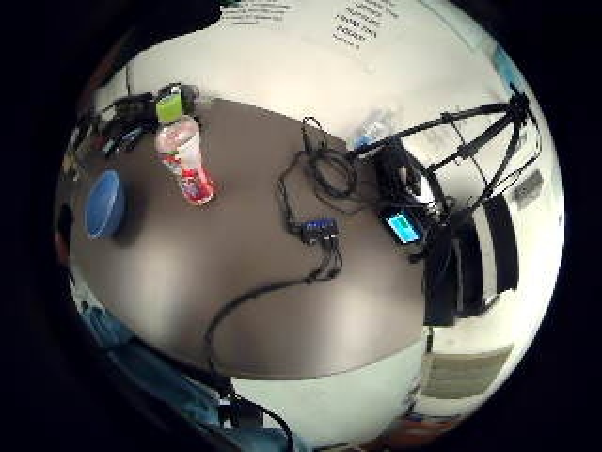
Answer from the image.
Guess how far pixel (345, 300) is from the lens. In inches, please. around 11.7 inches
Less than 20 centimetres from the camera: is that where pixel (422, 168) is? no
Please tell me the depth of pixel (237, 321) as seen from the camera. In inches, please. around 8.3 inches
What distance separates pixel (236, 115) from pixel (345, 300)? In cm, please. around 61.7 centimetres
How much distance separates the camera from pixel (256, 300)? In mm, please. around 238 millimetres
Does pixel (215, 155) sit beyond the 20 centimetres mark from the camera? yes
